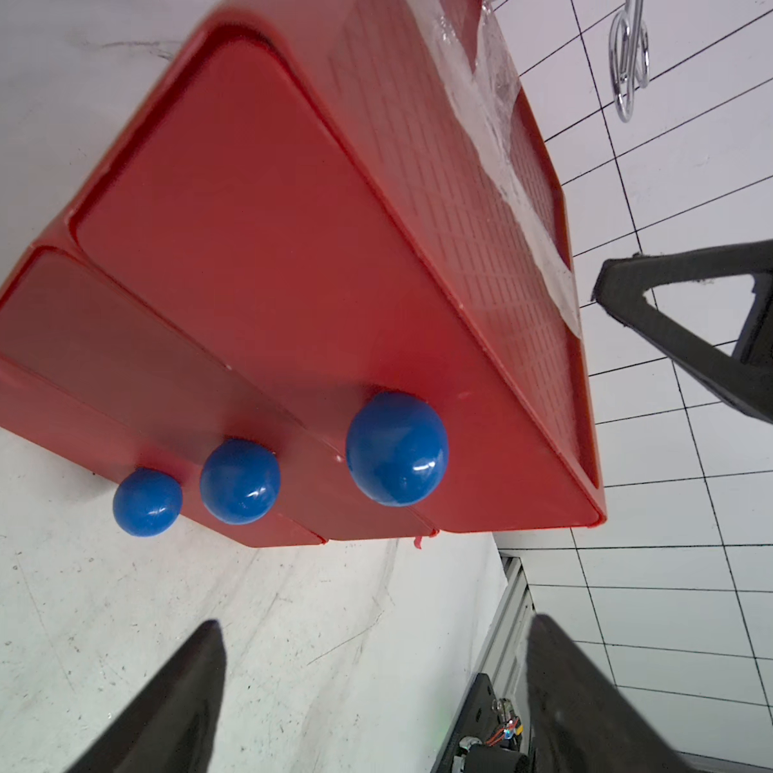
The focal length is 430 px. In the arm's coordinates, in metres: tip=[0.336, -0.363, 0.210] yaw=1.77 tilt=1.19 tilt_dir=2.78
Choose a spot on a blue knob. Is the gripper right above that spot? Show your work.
Blue knob: pixel (397, 448)
Where the gripper would land: (31, 619)
Gap right in the picture ≈ 0.011 m
Gap up in the picture ≈ 0.042 m
Picture right, in the arm's axes = (cos(yaw), sin(yaw)) = (cos(1.77), sin(1.77)) = (-0.198, 0.980)
Picture up, in the arm's axes = (-sin(yaw), cos(yaw)) = (-0.980, -0.198)
Move = gap right × picture right + gap up × picture up = 0.011 × (-0.198, 0.980) + 0.042 × (-0.980, -0.198) = (-0.043, 0.002) m
New position = tip + move = (0.336, -0.363) + (-0.043, 0.002) = (0.293, -0.361) m
Distance to move = √((-0.043)² + 0.002²) = 0.043 m
Lined up (within 0.02 m)? 0.043 ≥ 0.02, so no
